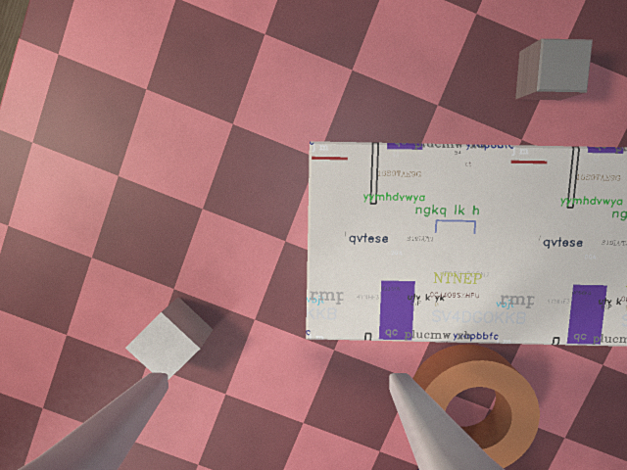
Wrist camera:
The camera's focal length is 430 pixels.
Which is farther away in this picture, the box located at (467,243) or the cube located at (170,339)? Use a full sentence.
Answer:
Comparing how far the box located at (467,243) and the cube located at (170,339) are from the camera, the farther is the cube.
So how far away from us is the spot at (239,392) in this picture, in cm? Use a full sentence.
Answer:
From where the picture was taken, the spot at (239,392) is about 22.3 cm away.
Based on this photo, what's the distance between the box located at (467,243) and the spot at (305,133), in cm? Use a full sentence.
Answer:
The box located at (467,243) and the spot at (305,133) are 9.6 cm apart.
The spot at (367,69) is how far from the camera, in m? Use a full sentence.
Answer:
From where the picture was taken, the spot at (367,69) is about 0.199 m away.
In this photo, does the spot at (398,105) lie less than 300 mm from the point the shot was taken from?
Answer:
Yes.
